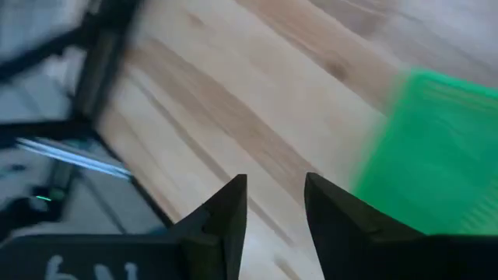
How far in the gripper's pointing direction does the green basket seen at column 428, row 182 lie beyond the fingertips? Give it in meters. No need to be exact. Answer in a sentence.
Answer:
Depth-wise, along the approach, the green basket seen at column 428, row 182 lies in front of the fingers by 0.10 meters.
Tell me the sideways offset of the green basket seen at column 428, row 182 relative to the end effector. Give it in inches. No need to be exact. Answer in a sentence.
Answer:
For the fingers to line up with the green basket seen at column 428, row 182, the hand should shift 6 inches to the right.
